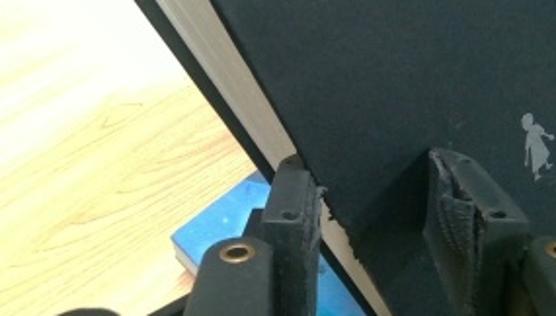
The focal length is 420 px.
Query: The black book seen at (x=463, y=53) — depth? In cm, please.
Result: Approx. 10.1cm.
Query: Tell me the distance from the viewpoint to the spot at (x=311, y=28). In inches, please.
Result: Approx. 3.4in.
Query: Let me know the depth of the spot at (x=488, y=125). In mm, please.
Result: Approx. 112mm.
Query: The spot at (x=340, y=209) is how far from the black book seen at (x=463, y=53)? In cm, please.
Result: Approx. 5.0cm.
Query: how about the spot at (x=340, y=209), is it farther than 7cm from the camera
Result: Yes.
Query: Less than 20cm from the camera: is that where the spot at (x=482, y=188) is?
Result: Yes.
